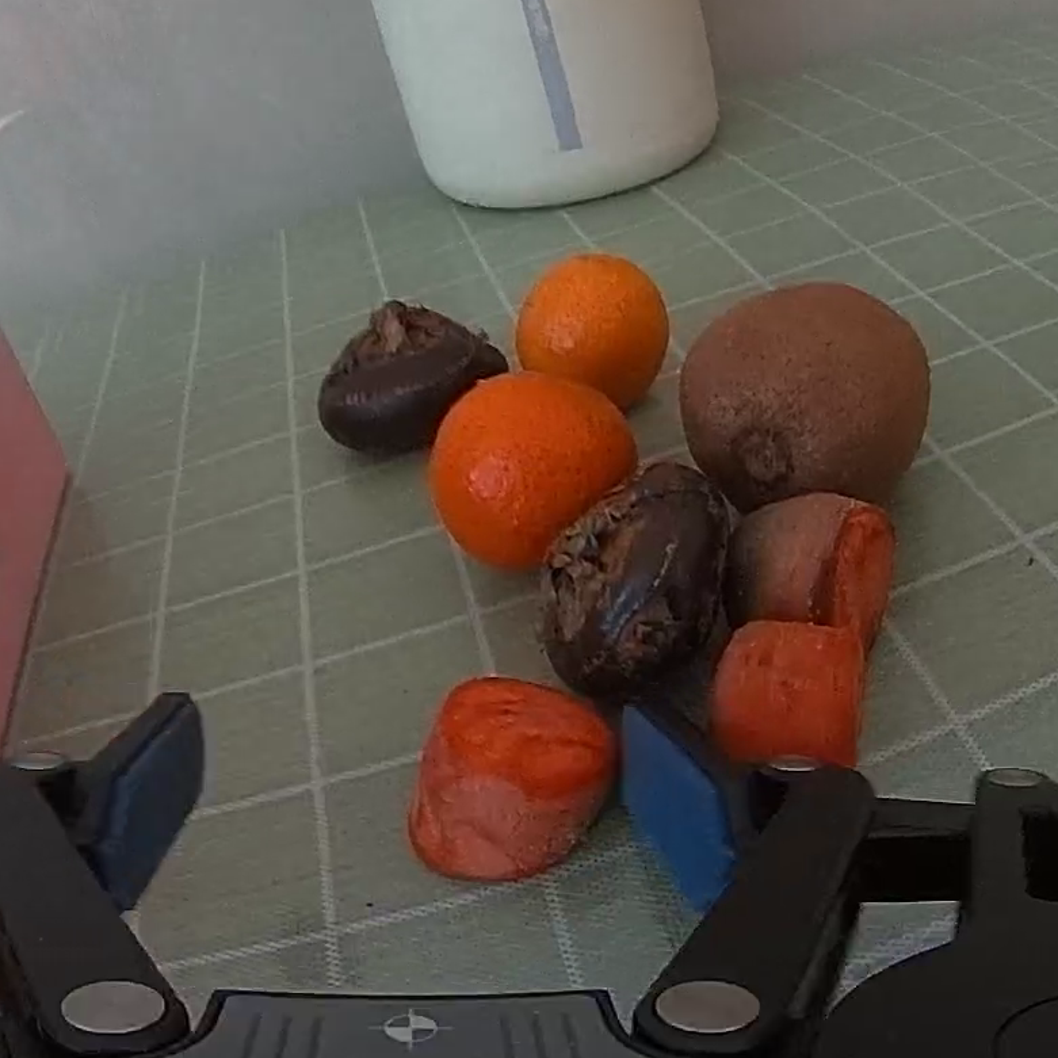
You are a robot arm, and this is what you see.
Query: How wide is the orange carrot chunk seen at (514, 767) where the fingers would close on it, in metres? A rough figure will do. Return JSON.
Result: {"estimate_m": 0.03}
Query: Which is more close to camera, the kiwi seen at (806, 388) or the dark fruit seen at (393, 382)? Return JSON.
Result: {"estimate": "kiwi"}
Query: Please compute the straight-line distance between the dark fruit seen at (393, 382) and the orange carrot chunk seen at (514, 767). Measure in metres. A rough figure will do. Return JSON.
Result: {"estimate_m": 0.13}
